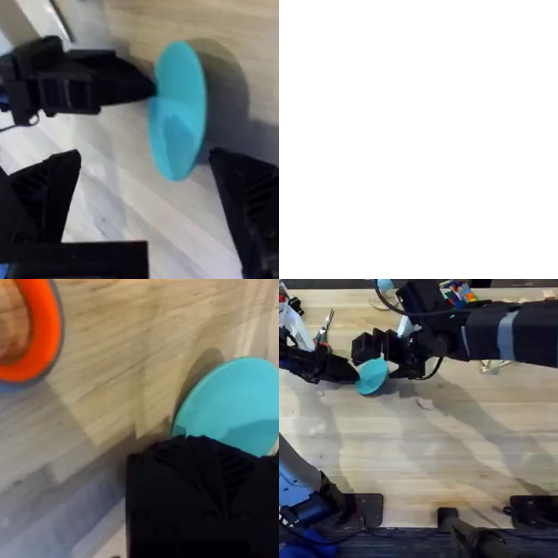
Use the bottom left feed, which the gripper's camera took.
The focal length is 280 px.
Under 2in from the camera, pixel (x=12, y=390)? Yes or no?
no

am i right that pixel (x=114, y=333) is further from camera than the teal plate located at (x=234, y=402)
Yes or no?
no

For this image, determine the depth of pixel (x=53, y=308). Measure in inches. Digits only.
3.4

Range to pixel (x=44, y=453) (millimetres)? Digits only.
113

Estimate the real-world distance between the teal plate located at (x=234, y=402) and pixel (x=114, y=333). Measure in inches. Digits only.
4.6

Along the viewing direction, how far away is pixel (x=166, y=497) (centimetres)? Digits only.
13.9

